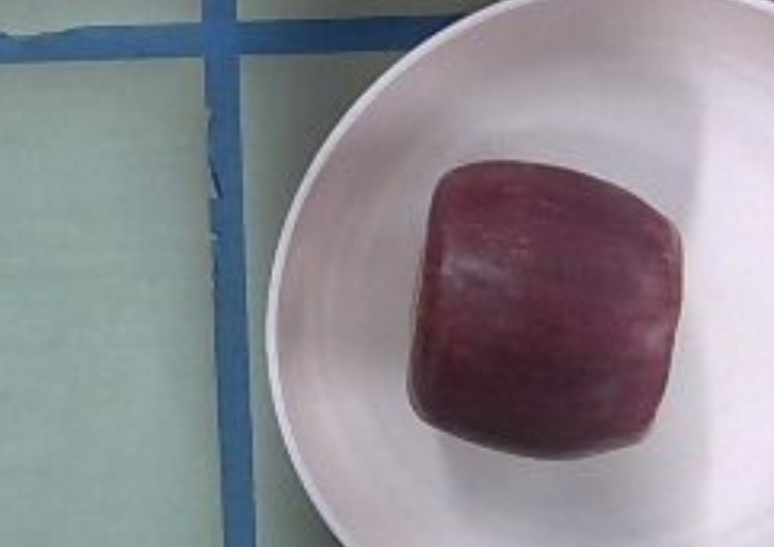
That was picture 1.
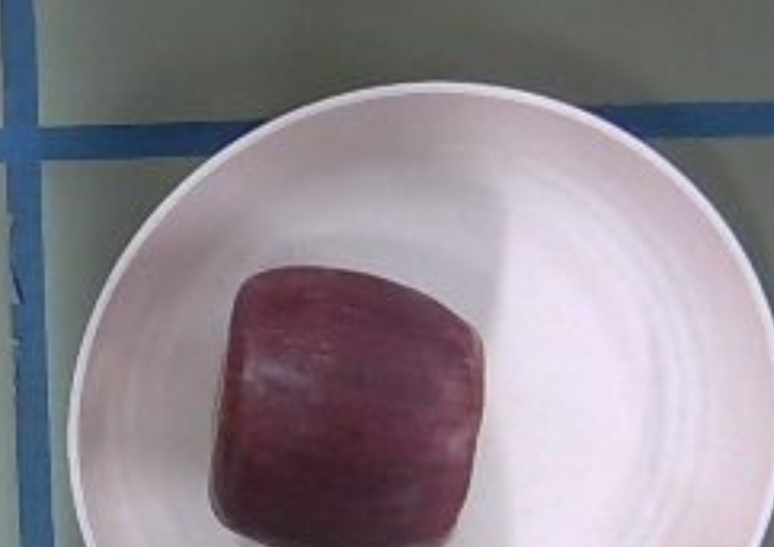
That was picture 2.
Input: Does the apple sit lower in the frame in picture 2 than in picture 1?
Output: Yes
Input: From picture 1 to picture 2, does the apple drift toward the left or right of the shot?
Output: Left
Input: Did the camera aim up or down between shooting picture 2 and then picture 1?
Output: Down
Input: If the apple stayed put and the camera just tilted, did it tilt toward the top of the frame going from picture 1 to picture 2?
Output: Yes
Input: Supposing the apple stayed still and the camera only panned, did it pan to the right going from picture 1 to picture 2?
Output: Yes
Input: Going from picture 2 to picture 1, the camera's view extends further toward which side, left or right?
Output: Left
